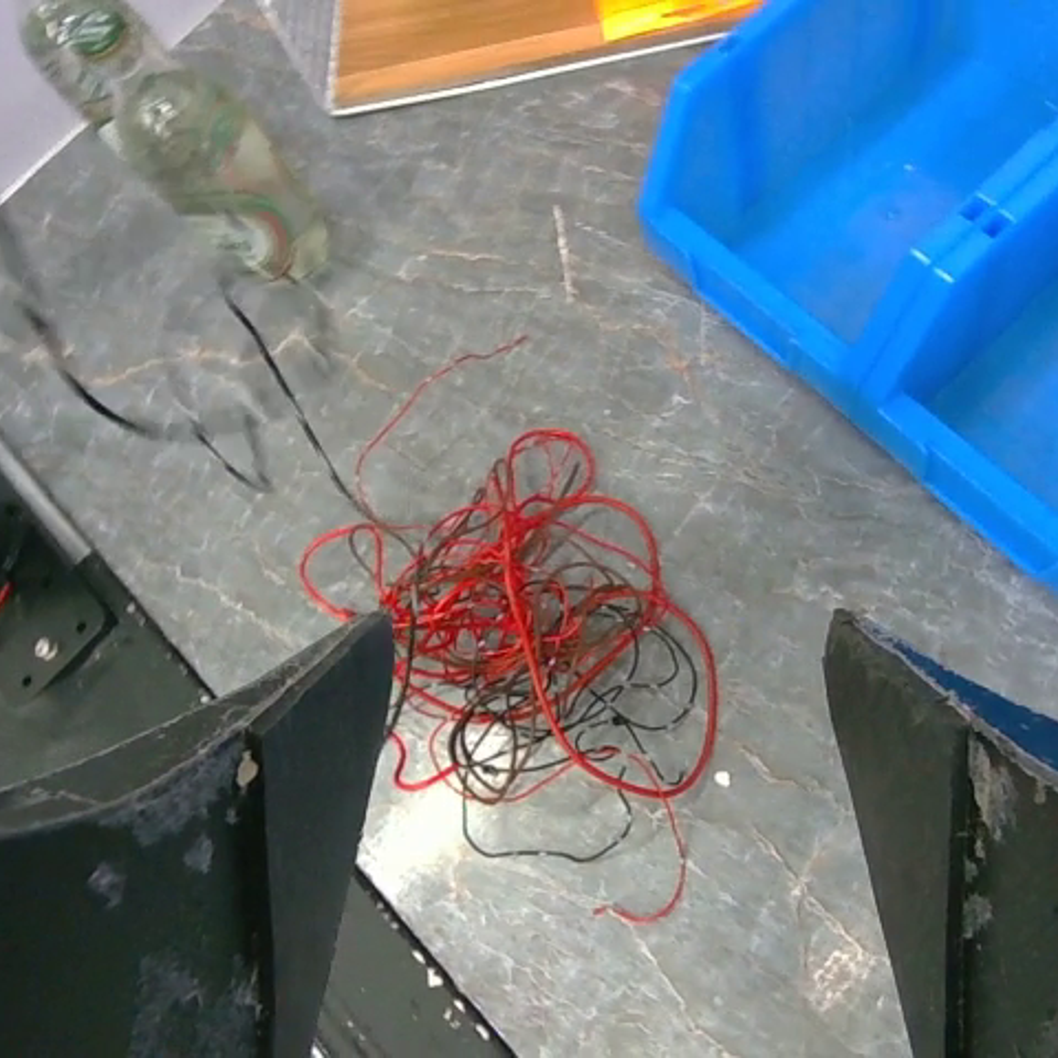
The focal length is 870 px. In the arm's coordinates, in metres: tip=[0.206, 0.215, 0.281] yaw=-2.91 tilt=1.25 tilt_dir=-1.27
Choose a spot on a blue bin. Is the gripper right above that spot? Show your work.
Blue bin: pixel (1026, 225)
Spot straight below the gripper: (718, 772)
Gap right in the image: about 0.140 m
Gap up in the image: about 0.198 m
Image right, in the arm's axes = (cos(yaw), sin(yaw)) = (cos(-2.91), sin(-2.91)) = (-0.973, -0.230)
Image up, in the arm's axes = (-sin(yaw), cos(yaw)) = (0.230, -0.973)
Move = gap right * image right + gap up * image up = 0.140 * (-0.973, -0.230) + 0.198 * (0.230, -0.973) = (-0.091, -0.225) m
Target = tip + move = (0.206, 0.215) + (-0.091, -0.225) = (0.115, -0.010) m
Distance to move = sqrt((-0.091)^2 + (-0.225)^2) = 0.243 m
Lined up (within 0.02 m)? 0.243 >= 0.02, so no
